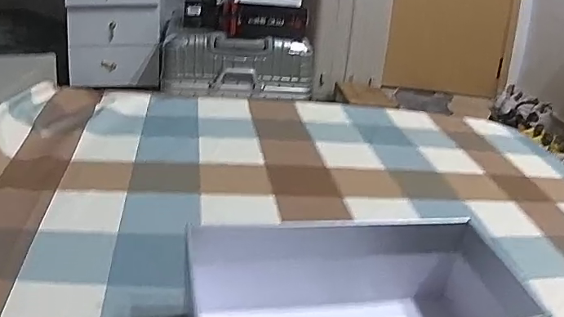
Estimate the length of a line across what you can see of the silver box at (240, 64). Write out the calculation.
True size: about 47.1 cm
Opposite edges: (163, 62), (313, 67)
Size in the image = sqrt((313 - 163)^2 + (67 - 62)^2) = 150 px
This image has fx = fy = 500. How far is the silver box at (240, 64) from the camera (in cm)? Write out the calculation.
Depth = focal length * true size / size in the image = 500 * 47.1 / 150 = 157.0 cm
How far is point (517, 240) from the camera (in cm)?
39.2
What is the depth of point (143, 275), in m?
0.336
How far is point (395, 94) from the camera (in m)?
2.236
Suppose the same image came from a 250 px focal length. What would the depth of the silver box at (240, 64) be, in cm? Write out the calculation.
Depth = focal length * true size / size in the image = 250 * 47.1 / 150 = 78.5 cm
